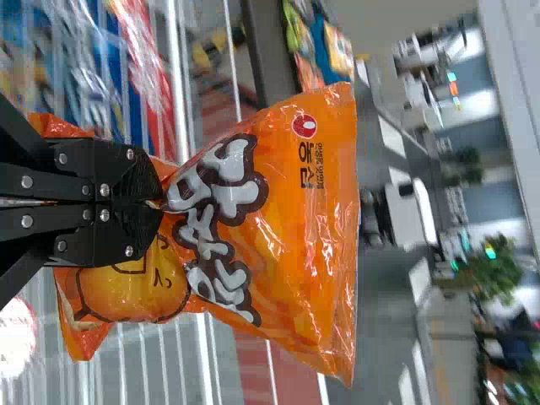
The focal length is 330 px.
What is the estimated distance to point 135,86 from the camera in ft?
1.359

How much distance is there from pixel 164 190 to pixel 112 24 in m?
0.341

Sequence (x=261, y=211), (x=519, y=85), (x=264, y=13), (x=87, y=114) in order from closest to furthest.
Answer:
1. (x=261, y=211)
2. (x=519, y=85)
3. (x=87, y=114)
4. (x=264, y=13)

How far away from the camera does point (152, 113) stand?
42.5cm

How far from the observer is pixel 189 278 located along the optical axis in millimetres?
180

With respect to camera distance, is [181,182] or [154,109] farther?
[154,109]

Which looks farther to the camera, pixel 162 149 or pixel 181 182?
pixel 162 149

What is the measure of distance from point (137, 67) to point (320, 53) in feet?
3.538

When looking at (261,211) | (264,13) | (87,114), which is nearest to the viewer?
(261,211)

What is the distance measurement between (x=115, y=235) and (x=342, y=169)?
116 millimetres

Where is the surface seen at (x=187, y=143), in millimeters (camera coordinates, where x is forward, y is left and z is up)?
(441, 114, 76)

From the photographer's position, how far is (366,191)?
12.954 ft

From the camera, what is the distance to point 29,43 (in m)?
0.394

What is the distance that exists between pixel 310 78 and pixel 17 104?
1006 mm

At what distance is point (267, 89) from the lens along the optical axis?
1018 mm

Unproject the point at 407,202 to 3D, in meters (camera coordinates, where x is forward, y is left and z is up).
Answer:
(3.644, -1.464, -0.026)

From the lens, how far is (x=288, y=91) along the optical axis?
1.130 meters

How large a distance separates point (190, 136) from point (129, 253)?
32.3 centimetres

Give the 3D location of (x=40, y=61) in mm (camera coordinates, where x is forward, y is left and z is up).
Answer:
(391, 277, 166)

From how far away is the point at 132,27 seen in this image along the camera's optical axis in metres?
0.416

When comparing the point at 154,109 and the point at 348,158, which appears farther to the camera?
the point at 154,109

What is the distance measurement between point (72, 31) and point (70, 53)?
0.026 meters

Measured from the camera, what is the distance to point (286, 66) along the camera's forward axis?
1.159 m
